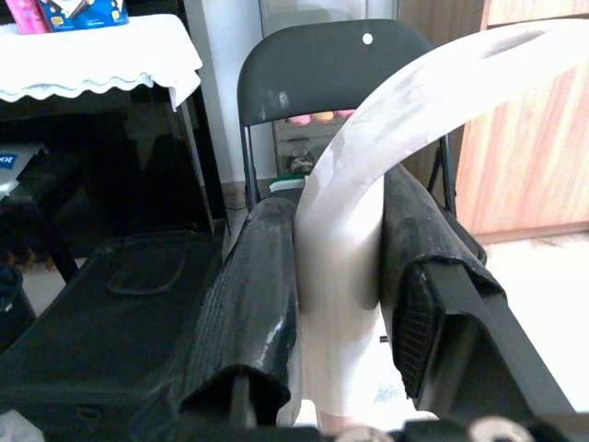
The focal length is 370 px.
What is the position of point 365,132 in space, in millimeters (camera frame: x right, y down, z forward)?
(12, -14, 61)

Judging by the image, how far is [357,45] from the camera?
29.38 inches

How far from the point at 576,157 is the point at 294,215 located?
4.007 ft

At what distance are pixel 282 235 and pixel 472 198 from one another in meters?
1.104

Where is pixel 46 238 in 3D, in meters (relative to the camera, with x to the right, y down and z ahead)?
(-0.600, 0.048, 0.884)

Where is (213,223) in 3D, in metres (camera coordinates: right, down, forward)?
(-0.263, 0.014, 1.198)

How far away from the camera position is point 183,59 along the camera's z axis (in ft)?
2.590

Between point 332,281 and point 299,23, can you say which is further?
point 299,23

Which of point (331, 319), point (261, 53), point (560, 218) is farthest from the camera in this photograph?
point (560, 218)

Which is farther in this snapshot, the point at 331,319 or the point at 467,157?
the point at 467,157

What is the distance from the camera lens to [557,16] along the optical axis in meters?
0.823

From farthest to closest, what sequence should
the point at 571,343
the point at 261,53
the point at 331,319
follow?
the point at 571,343 → the point at 261,53 → the point at 331,319

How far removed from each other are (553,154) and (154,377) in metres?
1.117

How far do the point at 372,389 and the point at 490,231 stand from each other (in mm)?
1156

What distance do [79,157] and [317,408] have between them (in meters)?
1.097

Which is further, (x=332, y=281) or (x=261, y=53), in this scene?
(x=261, y=53)

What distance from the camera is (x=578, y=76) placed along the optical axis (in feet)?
2.940

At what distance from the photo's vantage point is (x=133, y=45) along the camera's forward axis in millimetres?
717

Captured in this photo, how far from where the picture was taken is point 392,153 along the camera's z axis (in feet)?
0.198

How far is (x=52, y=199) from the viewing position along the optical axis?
2.850ft

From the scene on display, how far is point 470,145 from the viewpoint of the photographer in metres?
0.971

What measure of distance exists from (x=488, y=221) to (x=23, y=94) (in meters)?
1.203

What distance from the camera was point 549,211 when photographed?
1.085 metres
